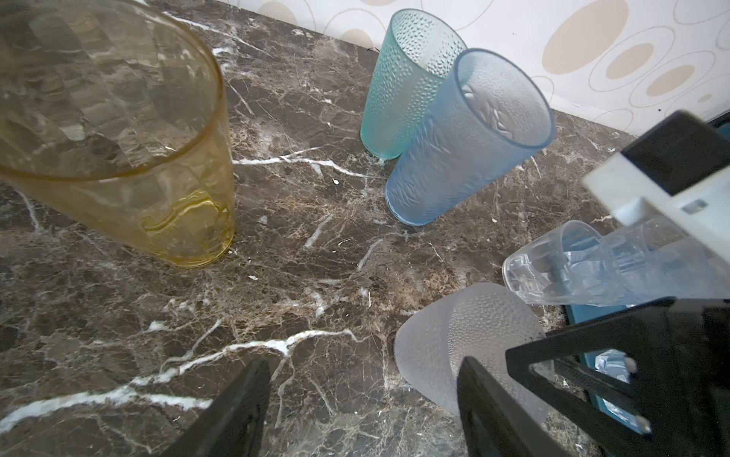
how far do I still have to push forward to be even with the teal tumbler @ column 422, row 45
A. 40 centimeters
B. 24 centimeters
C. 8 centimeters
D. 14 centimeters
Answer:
B. 24 centimeters
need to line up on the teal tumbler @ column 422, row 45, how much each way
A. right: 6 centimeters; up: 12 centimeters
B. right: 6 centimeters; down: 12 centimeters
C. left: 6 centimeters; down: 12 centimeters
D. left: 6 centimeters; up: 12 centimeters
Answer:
A. right: 6 centimeters; up: 12 centimeters
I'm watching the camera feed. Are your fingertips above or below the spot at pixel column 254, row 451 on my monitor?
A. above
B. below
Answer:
A. above
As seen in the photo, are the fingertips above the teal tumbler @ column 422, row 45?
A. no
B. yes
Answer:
A. no
